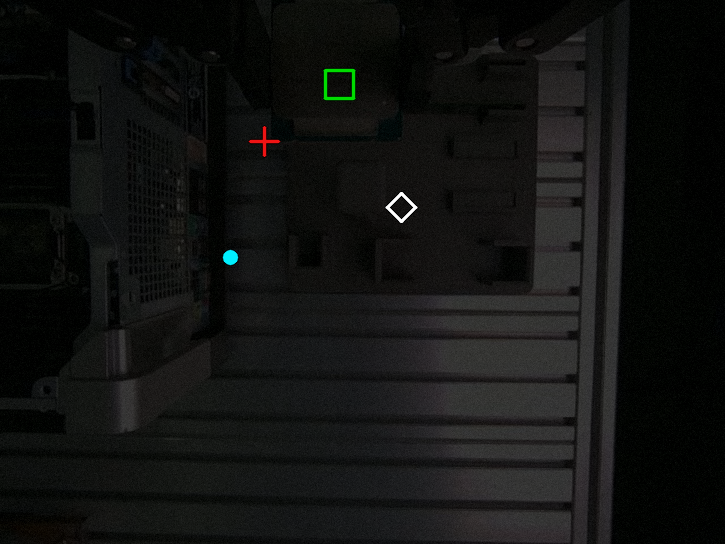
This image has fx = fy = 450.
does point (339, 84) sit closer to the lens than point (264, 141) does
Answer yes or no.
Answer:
Yes.
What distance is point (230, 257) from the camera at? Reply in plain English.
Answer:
From where the picture was taken, point (230, 257) is about 41 cm away.
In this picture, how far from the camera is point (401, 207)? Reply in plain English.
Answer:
Point (401, 207) appears at a camera distance of 40 cm.
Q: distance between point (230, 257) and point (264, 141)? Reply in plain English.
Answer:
Measured in 3D, the distance from point (230, 257) to point (264, 141) is 11 cm.
